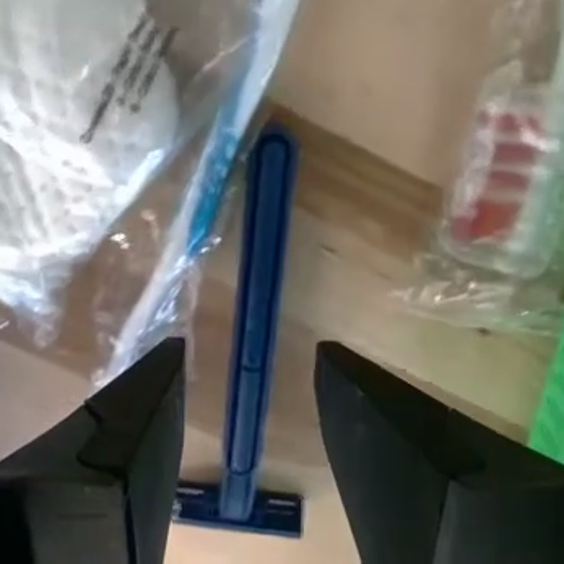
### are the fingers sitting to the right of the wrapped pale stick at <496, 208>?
no

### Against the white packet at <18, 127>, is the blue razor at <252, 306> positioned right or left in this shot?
right

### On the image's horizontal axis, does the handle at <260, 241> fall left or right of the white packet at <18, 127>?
right

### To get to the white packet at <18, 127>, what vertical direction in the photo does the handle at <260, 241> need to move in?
up

